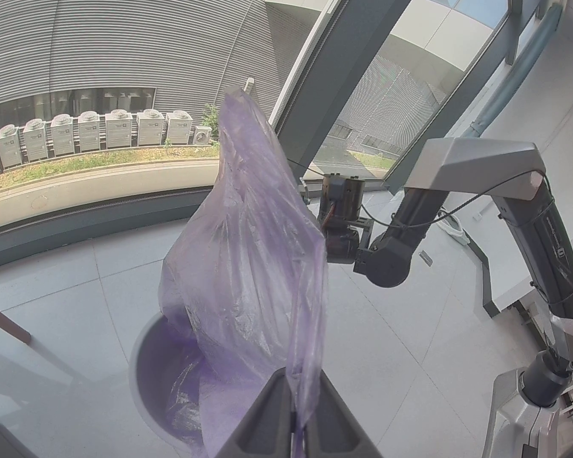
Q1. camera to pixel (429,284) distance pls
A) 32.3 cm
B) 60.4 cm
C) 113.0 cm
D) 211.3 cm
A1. C

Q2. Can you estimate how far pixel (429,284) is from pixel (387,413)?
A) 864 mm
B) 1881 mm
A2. A

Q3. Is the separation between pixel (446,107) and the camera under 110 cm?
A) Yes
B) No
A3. B

